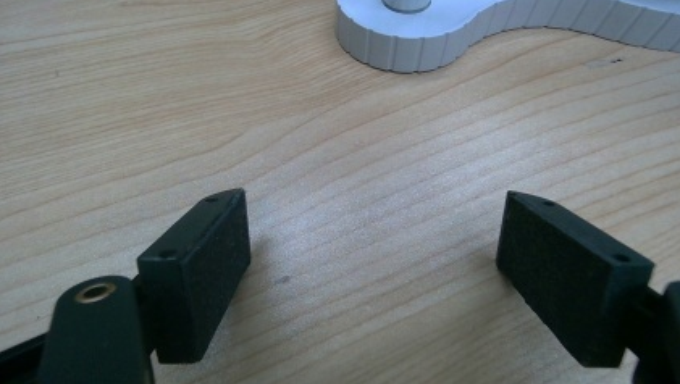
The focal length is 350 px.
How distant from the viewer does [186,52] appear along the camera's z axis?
0.148 metres

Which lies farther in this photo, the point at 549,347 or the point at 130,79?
the point at 130,79

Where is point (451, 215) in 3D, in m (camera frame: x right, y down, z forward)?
(0.036, 0.008, 0.113)

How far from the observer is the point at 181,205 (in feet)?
0.374

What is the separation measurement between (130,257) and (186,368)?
0.126 ft

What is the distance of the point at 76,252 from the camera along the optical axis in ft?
0.350

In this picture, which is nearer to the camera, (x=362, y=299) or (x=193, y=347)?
(x=193, y=347)

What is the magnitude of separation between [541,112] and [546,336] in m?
0.082

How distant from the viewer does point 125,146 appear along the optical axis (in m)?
0.125

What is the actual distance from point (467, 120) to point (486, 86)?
0.81 inches

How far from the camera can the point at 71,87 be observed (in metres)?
0.138

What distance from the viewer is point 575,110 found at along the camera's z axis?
0.134m

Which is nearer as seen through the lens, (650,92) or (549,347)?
(549,347)

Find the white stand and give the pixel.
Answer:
[451,36]

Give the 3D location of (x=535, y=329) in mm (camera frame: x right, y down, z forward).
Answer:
(54, 38, 96)

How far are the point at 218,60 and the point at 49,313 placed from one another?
0.348ft

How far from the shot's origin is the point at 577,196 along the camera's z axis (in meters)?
0.116

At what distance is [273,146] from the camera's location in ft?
0.411
